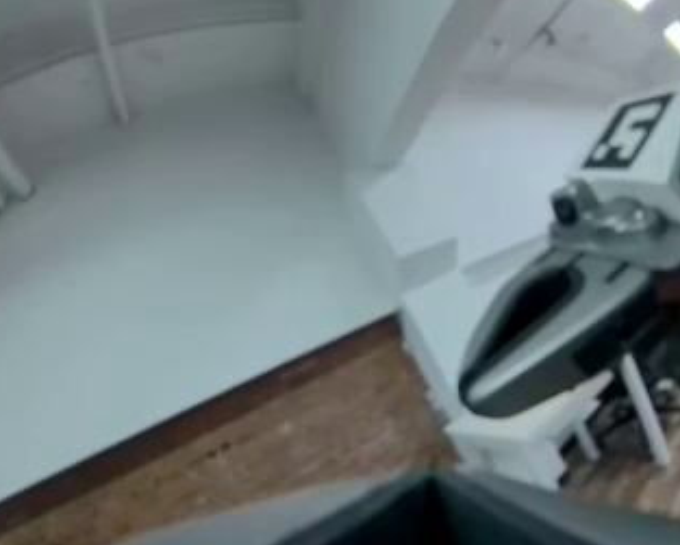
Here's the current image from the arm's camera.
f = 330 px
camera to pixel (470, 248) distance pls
187 cm
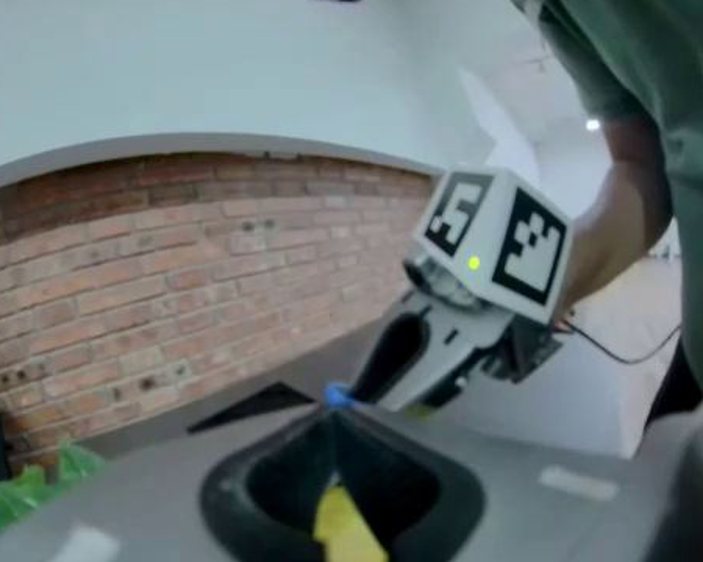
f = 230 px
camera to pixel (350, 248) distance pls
90 cm
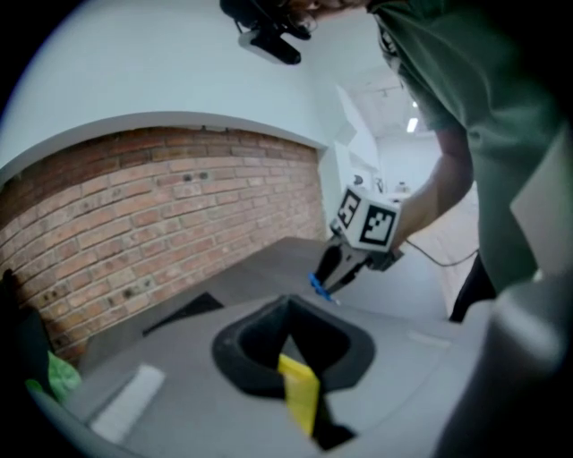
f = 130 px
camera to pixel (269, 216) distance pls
82 cm
